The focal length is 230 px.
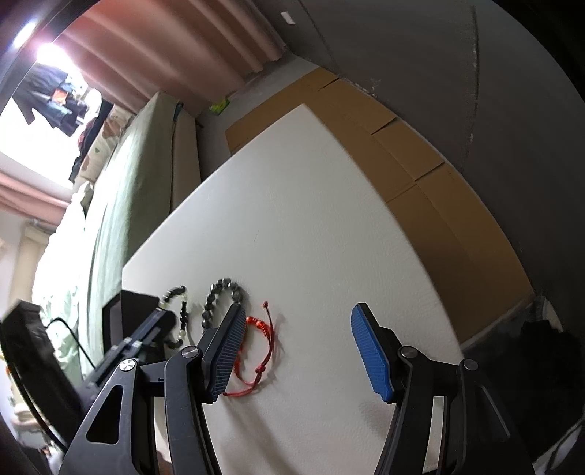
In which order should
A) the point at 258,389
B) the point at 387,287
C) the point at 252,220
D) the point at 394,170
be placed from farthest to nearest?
1. the point at 394,170
2. the point at 252,220
3. the point at 258,389
4. the point at 387,287

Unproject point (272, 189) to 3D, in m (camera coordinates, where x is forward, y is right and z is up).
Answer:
(0.210, -0.019, 0.046)

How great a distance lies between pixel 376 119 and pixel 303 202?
0.719 metres

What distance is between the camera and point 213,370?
6.5 cm

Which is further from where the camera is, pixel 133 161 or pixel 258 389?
pixel 133 161

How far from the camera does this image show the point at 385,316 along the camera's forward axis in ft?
0.417

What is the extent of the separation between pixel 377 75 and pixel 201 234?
75.1 centimetres

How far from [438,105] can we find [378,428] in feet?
2.095

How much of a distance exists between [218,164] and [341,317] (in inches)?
44.01

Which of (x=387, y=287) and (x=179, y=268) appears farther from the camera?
(x=179, y=268)

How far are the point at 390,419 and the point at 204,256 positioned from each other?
22.7 centimetres

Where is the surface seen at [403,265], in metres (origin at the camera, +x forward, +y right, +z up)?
(0.131, 0.070, -0.017)

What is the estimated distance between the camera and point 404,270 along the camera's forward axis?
0.425 feet

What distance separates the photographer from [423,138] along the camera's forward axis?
1.941 ft

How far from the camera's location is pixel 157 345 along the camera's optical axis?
5.60 inches

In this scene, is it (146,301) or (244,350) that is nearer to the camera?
(244,350)

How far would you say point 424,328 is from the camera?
0.366 ft

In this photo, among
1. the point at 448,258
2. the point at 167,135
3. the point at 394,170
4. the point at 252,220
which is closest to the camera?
the point at 252,220

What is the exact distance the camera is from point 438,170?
54.1 cm

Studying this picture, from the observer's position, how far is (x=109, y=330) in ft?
0.776

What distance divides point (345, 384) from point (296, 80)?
4.335ft

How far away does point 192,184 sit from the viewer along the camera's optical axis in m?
0.841

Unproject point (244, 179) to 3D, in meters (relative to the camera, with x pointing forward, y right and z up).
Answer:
(0.235, -0.051, 0.062)
